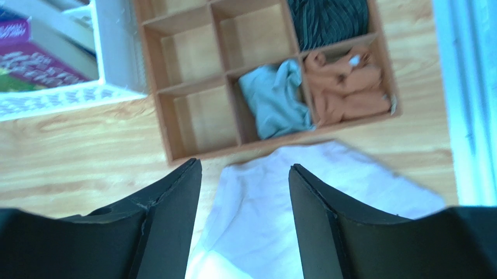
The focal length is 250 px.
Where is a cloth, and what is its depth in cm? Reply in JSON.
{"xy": [270, 84], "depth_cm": 28.4}
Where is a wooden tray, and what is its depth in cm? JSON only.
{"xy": [211, 39], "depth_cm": 33.1}
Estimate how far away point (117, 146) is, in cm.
35.3
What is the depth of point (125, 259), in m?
0.061
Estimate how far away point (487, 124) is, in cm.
28.6
